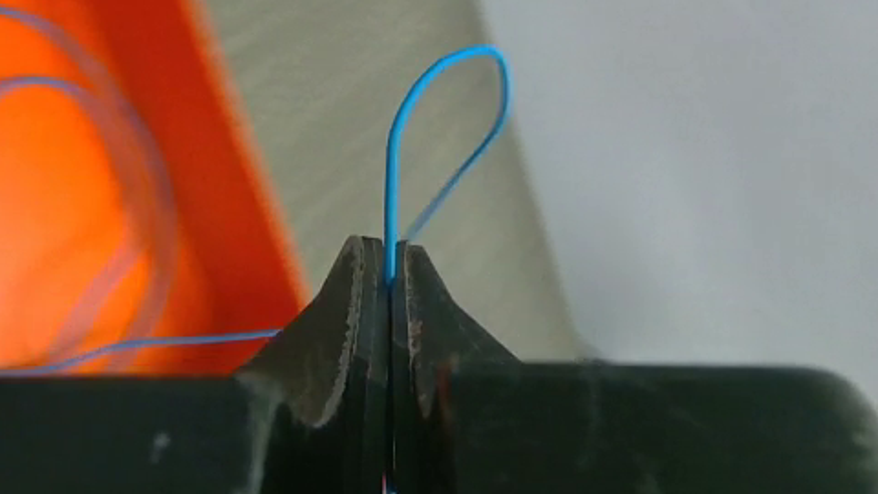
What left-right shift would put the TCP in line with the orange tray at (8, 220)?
Left: 11.9 cm

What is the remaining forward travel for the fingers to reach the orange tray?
Roughly 4.8 cm

